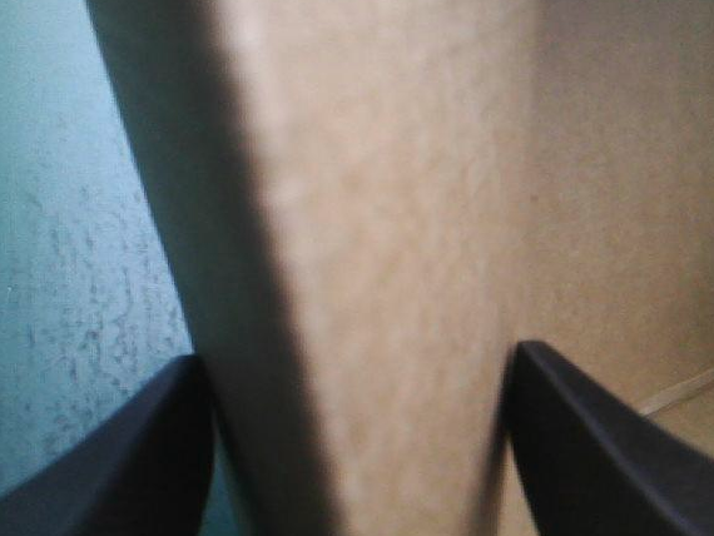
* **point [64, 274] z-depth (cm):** 32.5
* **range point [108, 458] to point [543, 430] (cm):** 6.6
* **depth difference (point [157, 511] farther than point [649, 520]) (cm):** 2.1
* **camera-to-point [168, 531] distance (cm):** 9.6
